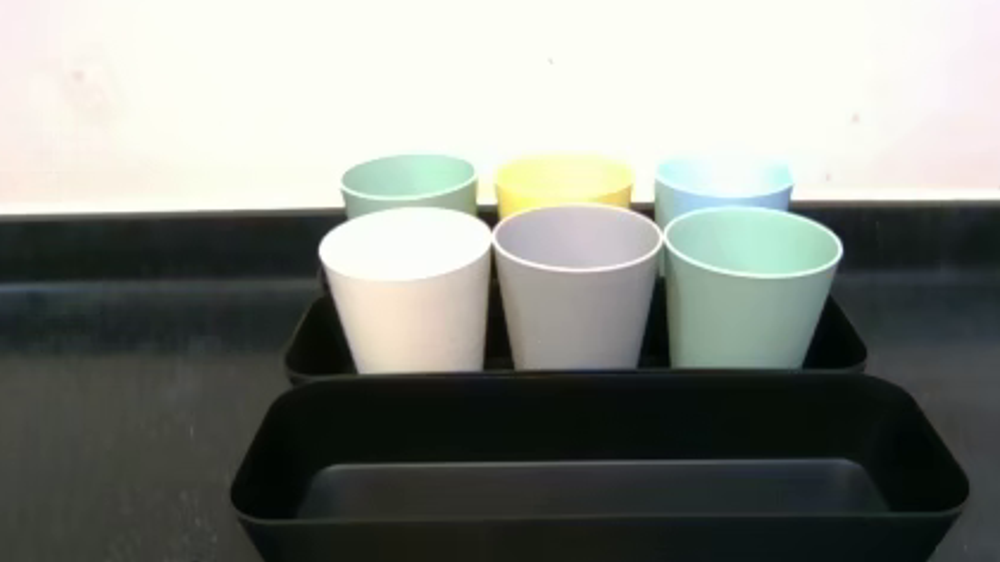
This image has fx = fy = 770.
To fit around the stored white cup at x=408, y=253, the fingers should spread 3 inches.
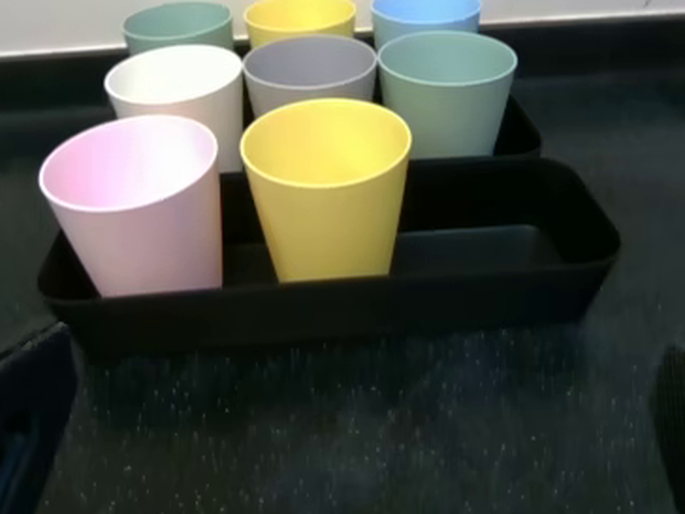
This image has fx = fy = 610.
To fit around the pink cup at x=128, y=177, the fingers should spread 3 inches.
